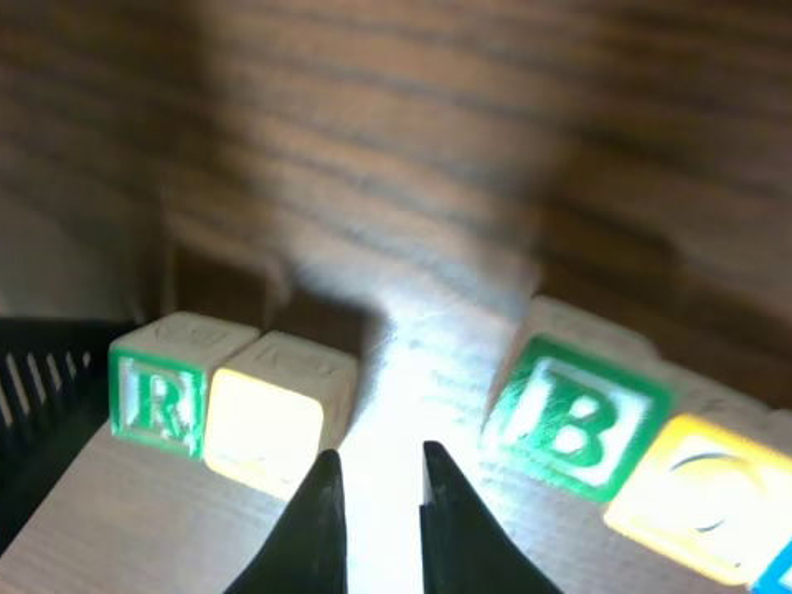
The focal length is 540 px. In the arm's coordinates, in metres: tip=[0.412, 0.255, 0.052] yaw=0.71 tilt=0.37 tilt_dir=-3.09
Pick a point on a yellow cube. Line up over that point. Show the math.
Yellow cube: at (718, 500)
Going straight down, the gripper lands at: (429, 378)
Error right in the picture ≈ 0.064 m
Error up in the picture ≈ -0.008 m
Picture right, in the arm's axes = (cos(yaw), sin(yaw)) = (cos(0.71), sin(0.71)) = (0.758, 0.652)
Picture up, in the arm's axes = (-sin(yaw), cos(yaw)) = (-0.652, 0.758)
Move = error right * picture right + error up * picture up = 0.064 * (0.758, 0.652) + (-0.008) * (-0.652, 0.758) = (0.054, 0.036) m
New position = tip + move = (0.412, 0.255) + (0.054, 0.036) = (0.466, 0.291) m
Distance to move = sqrt(0.054^2 + 0.036^2) = 0.065 m
Lined up already (within 0.02 m)? 0.065 >= 0.02, so no
